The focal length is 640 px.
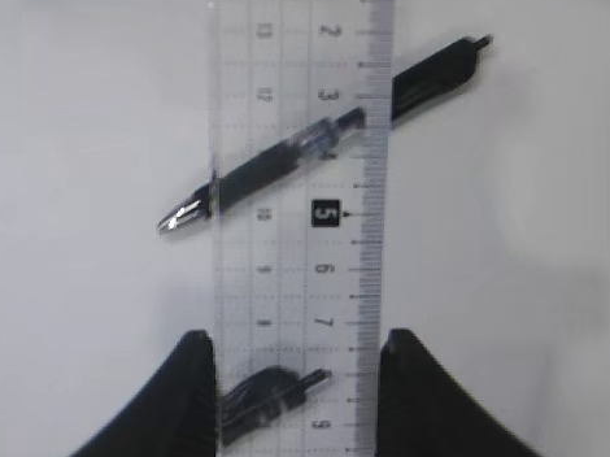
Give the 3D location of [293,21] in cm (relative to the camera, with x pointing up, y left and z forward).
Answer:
(3.5, 0.2, 10.9)

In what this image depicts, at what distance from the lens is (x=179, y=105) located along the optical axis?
0.242 m

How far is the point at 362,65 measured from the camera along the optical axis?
0.112m

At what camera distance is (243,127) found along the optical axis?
0.111 metres

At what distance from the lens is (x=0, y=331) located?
0.216 m

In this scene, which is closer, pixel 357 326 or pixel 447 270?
pixel 357 326

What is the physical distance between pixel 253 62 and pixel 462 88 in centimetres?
17.1

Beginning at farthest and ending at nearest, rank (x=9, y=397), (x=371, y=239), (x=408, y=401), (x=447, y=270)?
(x=447, y=270) → (x=9, y=397) → (x=371, y=239) → (x=408, y=401)

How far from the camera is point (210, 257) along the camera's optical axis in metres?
0.232

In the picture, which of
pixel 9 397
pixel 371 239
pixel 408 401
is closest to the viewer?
pixel 408 401

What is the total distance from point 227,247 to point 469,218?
6.11 inches

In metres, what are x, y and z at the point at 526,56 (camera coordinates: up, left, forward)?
(0.072, -0.093, 0.268)

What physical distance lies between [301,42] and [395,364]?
5.6cm

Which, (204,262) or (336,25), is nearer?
(336,25)

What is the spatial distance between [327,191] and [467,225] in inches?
5.78

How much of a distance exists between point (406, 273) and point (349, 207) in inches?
5.16

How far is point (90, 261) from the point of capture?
0.741ft

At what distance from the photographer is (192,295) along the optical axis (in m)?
0.228

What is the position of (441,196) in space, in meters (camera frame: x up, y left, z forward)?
(0.012, -0.054, 0.250)

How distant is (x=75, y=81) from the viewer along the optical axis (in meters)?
0.238

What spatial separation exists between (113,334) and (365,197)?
13.8 centimetres

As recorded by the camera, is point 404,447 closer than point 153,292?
Yes

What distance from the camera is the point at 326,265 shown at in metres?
0.117
